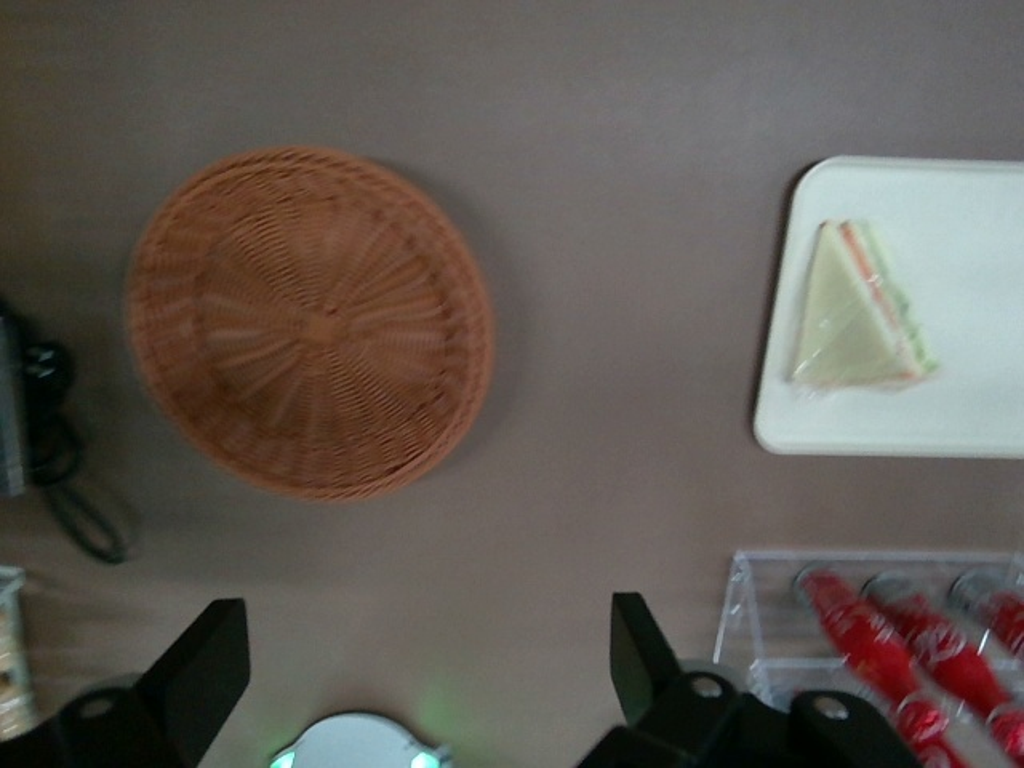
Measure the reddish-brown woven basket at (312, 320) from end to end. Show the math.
Physical size ≈ 29.3 cm
Edge pixels: (188, 180), (436, 463)
Size in the image = √((436 - 188)² + (463 - 180)²) = 376 px
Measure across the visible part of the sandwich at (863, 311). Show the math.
Physical size ≈ 15.3 cm
Edge pixels: (863, 221), (863, 388)
Size in the image = 388 - 221 = 167 px
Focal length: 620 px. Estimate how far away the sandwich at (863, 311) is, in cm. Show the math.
Depth = focal length · physical size / size in the image = 620 · 15.3 / 167 = 56.8 cm
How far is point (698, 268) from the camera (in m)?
0.54
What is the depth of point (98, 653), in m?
0.67
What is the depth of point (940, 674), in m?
0.54
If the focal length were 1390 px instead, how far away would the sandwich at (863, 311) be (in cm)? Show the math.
Depth = focal length · physical size / size in the image = 1390 · 15.3 / 167 = 127.3 cm
